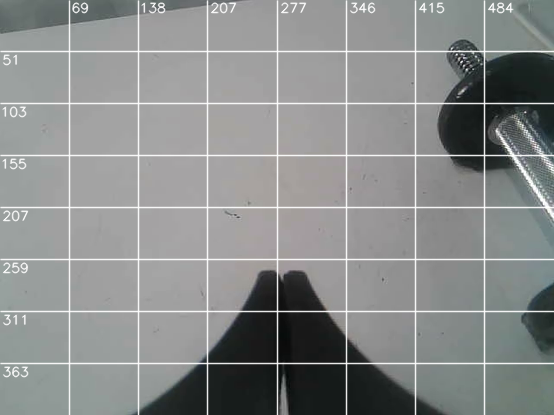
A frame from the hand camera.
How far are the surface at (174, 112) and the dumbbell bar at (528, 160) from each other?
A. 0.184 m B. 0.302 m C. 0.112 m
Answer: B
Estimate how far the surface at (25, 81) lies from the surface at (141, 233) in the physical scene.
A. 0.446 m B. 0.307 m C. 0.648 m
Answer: B
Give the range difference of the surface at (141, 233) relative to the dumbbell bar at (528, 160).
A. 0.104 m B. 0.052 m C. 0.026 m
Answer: B
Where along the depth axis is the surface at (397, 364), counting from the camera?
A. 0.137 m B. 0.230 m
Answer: B
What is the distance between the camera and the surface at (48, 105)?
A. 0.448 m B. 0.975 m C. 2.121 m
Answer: A
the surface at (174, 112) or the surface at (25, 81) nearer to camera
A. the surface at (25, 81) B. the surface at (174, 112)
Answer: B
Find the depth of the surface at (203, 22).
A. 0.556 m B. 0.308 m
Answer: A
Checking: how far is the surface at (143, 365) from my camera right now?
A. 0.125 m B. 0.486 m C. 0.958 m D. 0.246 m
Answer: D
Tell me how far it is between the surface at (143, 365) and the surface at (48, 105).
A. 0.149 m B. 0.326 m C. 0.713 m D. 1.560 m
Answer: B
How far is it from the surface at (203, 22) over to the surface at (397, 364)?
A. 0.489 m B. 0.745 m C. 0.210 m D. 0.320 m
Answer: A
